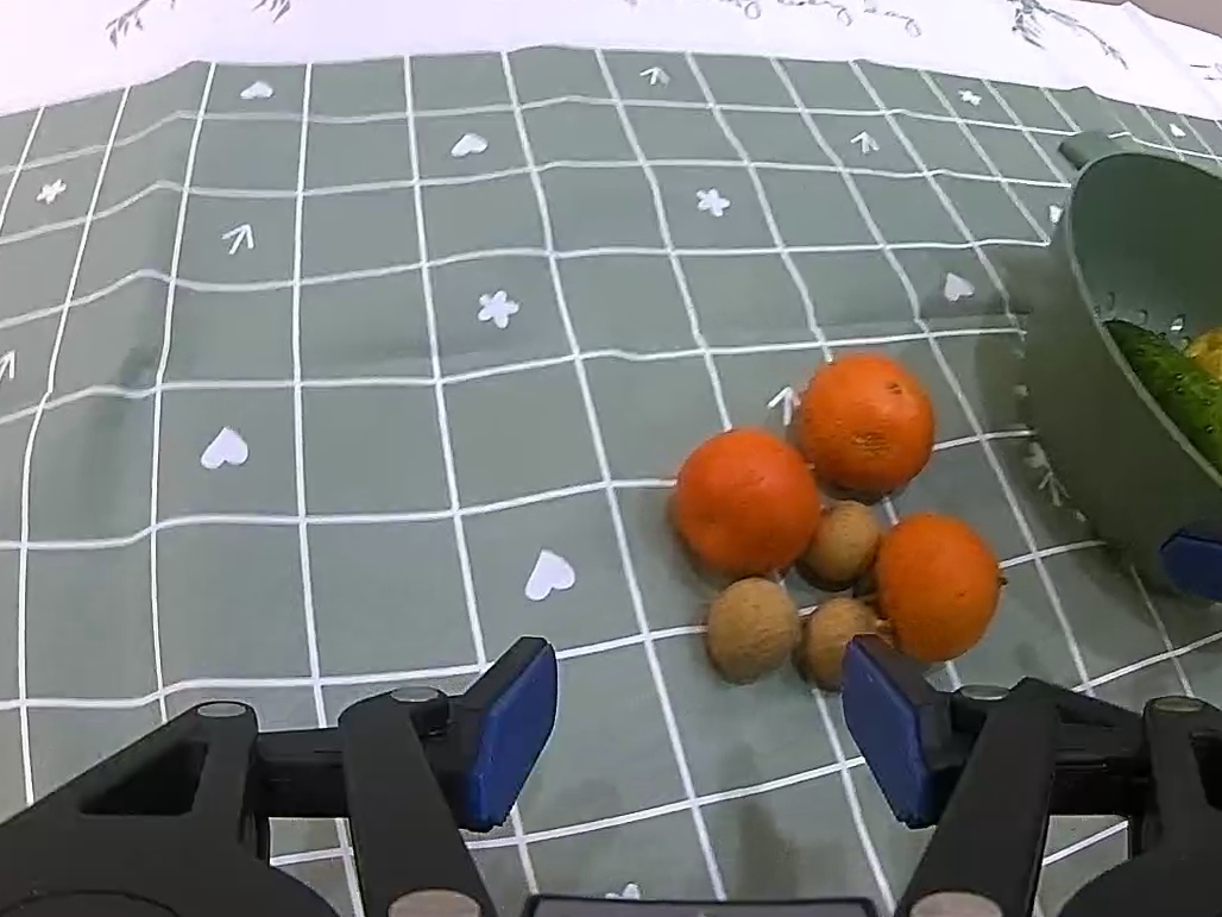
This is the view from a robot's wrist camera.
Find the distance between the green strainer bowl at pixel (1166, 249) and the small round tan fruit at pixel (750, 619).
About 267 mm

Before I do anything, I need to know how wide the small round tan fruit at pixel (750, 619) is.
About 27 mm

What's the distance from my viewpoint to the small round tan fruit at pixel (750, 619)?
About 241 mm

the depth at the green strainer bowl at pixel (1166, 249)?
About 357 mm

